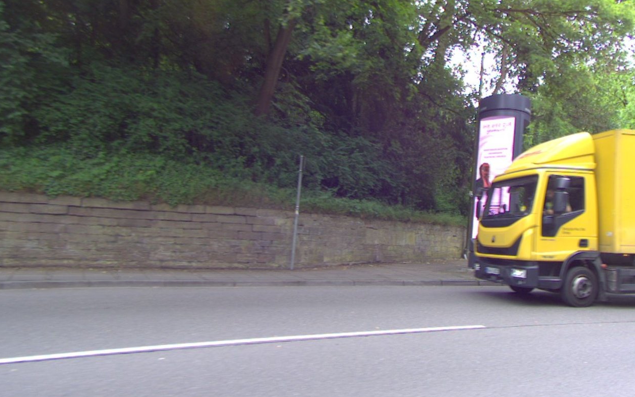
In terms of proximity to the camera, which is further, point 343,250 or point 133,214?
point 343,250

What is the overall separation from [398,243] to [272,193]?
5.59 meters

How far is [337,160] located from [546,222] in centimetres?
798

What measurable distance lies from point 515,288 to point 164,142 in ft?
31.1

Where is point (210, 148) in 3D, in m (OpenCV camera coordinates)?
(-2.94, -1.31, 14.27)

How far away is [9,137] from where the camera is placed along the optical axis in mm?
12161

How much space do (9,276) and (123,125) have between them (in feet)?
20.3

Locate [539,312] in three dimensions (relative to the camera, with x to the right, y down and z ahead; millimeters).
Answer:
(3597, 1773, 7795)

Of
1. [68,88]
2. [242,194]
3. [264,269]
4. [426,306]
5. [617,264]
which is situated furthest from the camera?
[68,88]

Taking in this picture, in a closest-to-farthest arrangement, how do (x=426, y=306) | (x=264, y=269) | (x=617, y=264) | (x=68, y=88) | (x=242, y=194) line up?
(x=426, y=306), (x=617, y=264), (x=264, y=269), (x=242, y=194), (x=68, y=88)

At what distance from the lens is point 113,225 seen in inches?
471

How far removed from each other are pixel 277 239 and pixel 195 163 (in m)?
2.81

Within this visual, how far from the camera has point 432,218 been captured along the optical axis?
18915 mm

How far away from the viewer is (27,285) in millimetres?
8535

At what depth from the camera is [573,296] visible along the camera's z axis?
9.48 metres

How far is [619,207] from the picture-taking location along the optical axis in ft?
30.4

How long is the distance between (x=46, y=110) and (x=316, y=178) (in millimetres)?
7098

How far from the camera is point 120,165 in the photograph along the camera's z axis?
12580 millimetres

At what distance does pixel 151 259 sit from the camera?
12129 millimetres

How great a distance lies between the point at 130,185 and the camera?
1229 centimetres

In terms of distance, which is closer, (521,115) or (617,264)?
(617,264)

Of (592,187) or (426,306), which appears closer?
(426,306)

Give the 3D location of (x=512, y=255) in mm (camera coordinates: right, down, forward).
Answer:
(4059, 1140, 10082)
